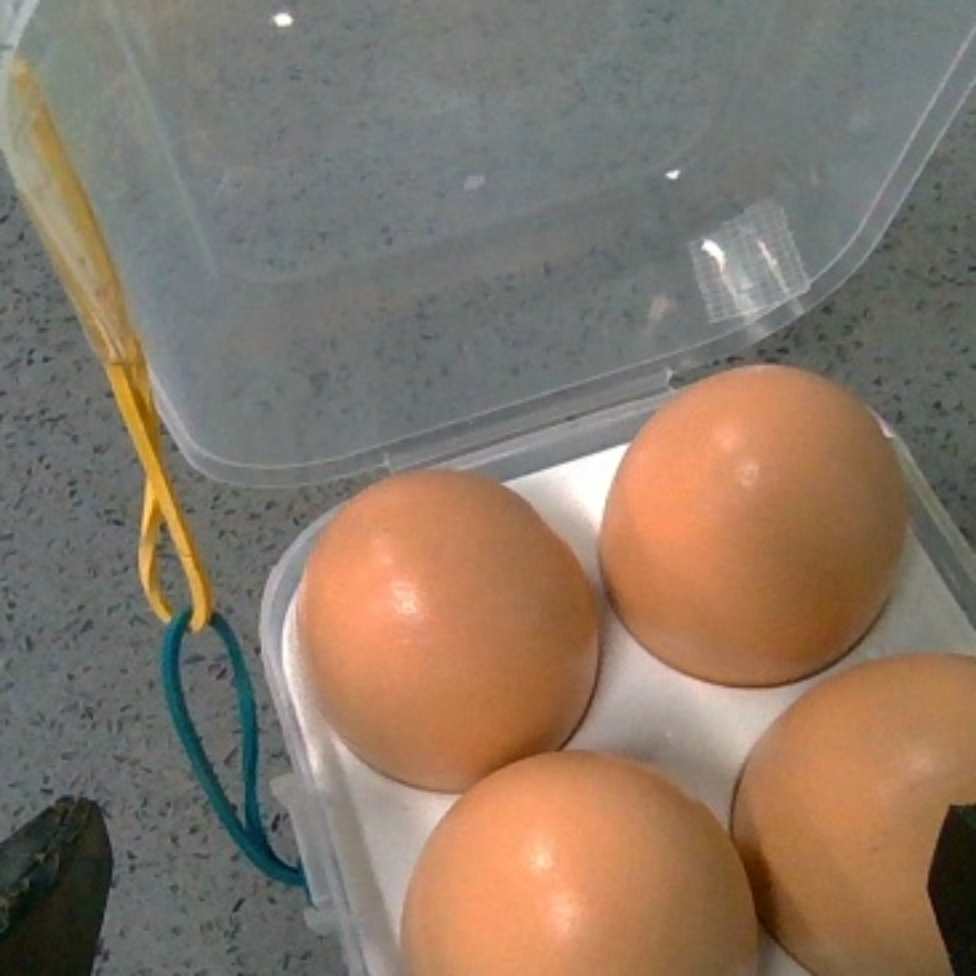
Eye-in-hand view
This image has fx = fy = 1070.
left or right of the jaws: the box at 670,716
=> right
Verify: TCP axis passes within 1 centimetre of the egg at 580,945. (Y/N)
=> N
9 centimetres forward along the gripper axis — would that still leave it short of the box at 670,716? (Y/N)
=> N
